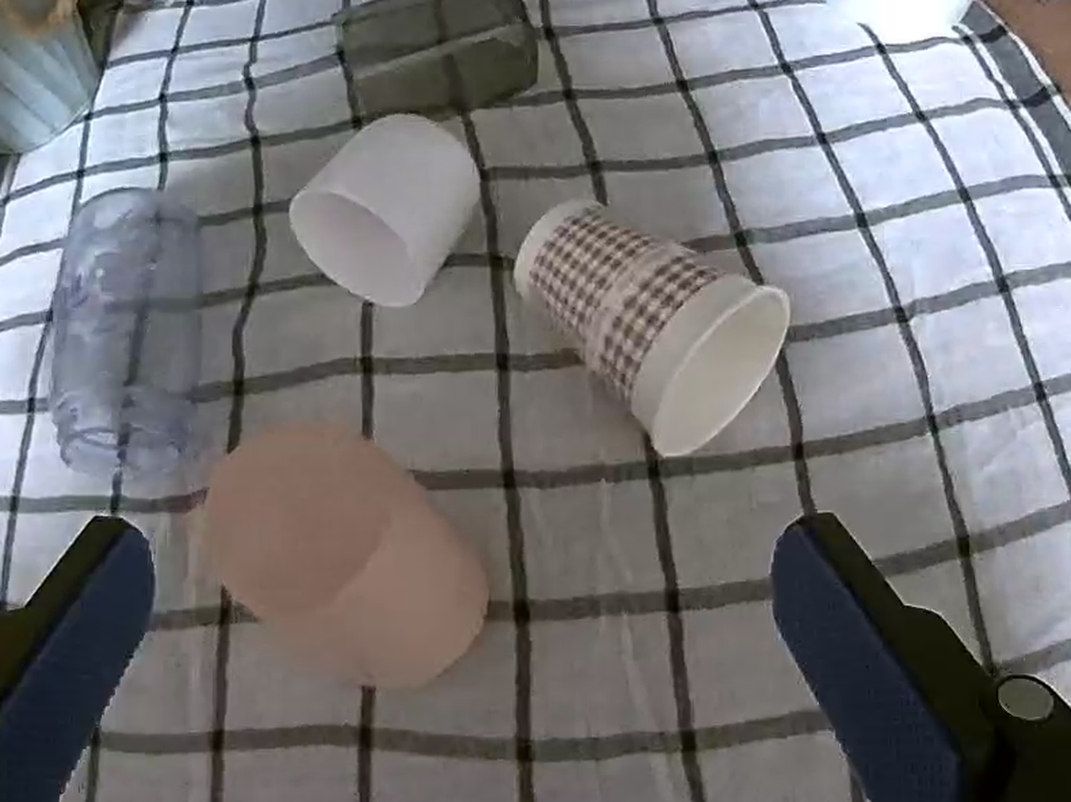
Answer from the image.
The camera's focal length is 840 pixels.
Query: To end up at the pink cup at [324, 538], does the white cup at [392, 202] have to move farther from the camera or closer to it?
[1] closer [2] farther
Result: [1] closer
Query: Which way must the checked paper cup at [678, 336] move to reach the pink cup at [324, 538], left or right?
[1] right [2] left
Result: [2] left
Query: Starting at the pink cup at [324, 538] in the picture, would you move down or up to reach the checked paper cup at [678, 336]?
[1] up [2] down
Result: [1] up
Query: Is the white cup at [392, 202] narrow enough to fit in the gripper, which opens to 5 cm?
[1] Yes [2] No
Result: [2] No
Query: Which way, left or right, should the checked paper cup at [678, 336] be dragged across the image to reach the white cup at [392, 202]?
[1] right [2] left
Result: [2] left
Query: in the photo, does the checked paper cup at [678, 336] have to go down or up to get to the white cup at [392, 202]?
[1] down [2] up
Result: [2] up
